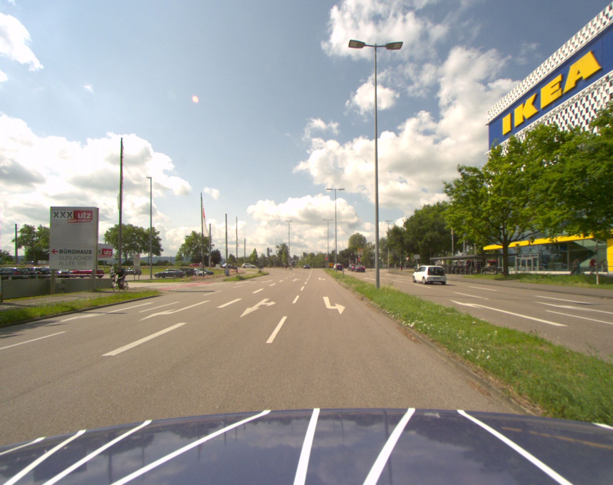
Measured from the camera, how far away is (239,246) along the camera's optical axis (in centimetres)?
5372

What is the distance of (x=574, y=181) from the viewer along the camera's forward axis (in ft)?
53.0

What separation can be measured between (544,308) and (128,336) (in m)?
13.8

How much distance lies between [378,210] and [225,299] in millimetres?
9110

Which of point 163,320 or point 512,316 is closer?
point 512,316

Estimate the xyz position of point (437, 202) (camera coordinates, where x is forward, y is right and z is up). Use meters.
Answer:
(70.05, 32.88, 9.80)

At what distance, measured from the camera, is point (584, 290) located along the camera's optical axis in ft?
53.5

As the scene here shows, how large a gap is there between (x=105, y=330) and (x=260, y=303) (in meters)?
5.77

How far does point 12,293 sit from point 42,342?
18874 millimetres

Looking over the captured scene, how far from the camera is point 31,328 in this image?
8983 mm

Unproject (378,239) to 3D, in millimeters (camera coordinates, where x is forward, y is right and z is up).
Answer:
(13399, 3508, 108)

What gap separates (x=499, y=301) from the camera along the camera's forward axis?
11.9 metres

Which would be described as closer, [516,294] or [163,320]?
[163,320]

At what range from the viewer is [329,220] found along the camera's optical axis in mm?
68462

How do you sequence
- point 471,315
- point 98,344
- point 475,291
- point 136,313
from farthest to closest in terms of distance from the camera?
point 475,291
point 136,313
point 471,315
point 98,344

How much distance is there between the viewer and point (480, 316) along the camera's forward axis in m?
8.11

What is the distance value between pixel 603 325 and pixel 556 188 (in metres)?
13.3

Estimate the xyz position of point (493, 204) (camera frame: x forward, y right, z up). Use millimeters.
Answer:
(25421, 17107, 3410)

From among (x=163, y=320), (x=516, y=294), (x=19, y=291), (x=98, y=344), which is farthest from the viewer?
(x=19, y=291)

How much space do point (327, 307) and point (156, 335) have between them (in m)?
5.86

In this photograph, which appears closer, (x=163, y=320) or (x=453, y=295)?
(x=163, y=320)

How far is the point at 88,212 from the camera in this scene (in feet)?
64.1

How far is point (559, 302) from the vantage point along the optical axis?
38.2 feet
